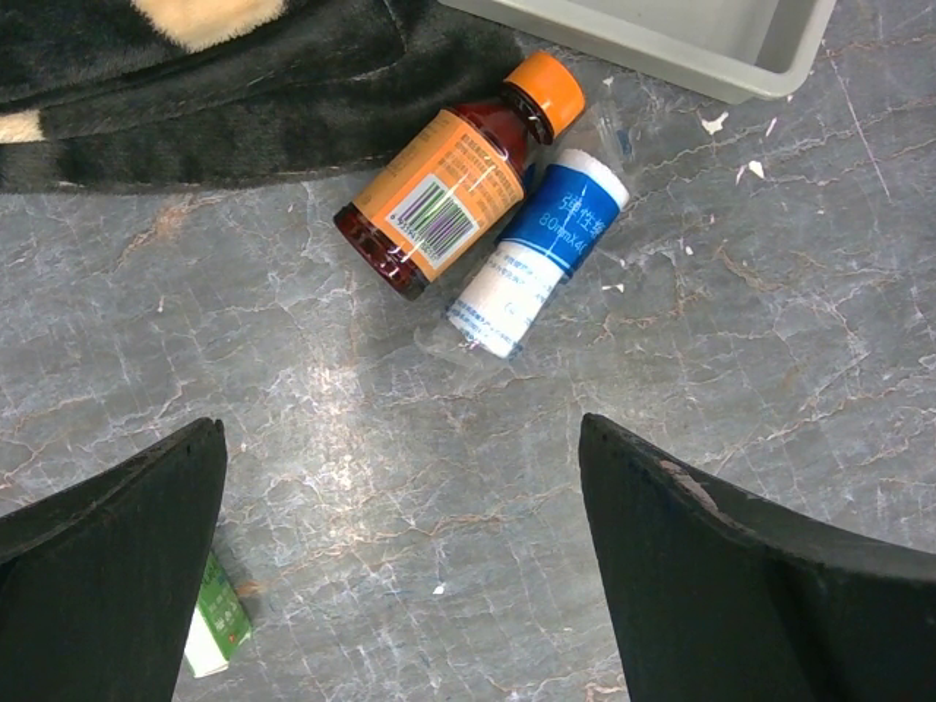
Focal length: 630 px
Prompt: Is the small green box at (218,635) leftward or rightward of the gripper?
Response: Left

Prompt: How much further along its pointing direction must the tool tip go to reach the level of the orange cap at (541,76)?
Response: 13.7 cm

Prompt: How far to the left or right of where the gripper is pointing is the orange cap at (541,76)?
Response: 5.1 cm right

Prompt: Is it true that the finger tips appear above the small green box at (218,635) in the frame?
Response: Yes

